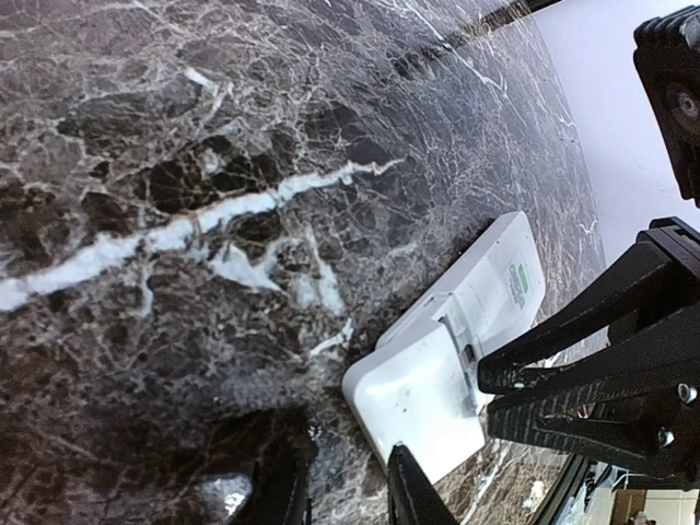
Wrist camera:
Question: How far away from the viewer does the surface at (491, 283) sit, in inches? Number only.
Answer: 5.9

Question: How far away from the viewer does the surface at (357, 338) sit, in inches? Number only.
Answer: 4.6

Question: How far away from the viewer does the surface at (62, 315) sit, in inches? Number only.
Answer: 2.5

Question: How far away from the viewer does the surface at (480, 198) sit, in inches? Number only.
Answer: 7.6

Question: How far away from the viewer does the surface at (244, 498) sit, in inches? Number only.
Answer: 3.3

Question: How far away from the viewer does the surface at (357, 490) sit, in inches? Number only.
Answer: 4.2

